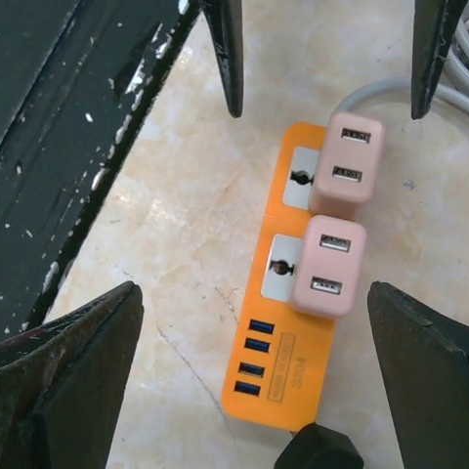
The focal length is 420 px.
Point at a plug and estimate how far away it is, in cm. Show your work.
Location: (327, 269)
Edge pixels: (319, 316), (338, 219)
Apparent span = sqrt((338 - 319)^2 + (316 - 219)^2) = 99 px
Actual span ≈ 4.1 cm
Depth = focal length * actual span / apparent span = 420 * 4.1 / 99 = 17.4 cm
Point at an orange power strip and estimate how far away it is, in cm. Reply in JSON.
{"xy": [273, 385], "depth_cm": 20.9}
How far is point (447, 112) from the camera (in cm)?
26.7
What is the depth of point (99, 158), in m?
0.255
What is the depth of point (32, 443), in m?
0.080
